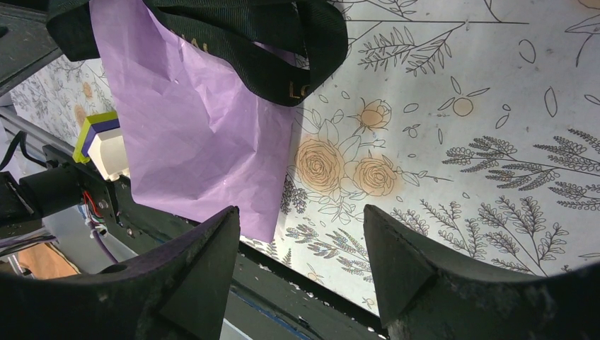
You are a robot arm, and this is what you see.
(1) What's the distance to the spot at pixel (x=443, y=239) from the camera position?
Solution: The camera is 7.2 in from the spot at pixel (x=443, y=239).
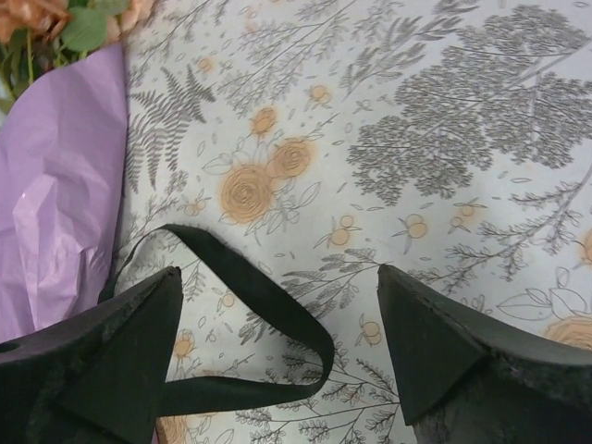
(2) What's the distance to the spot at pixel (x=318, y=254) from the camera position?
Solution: The camera is 10.3 in from the spot at pixel (x=318, y=254).
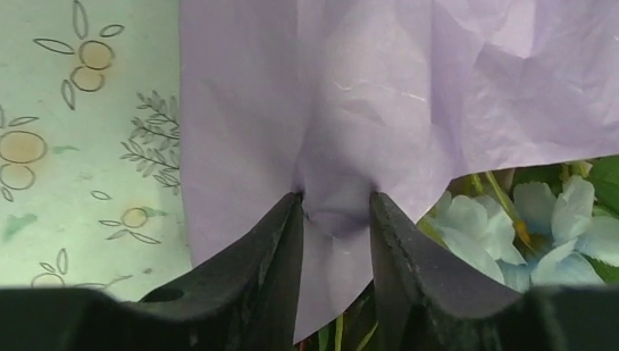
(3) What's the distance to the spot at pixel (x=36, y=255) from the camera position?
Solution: The camera is 6.8 in from the spot at pixel (x=36, y=255).
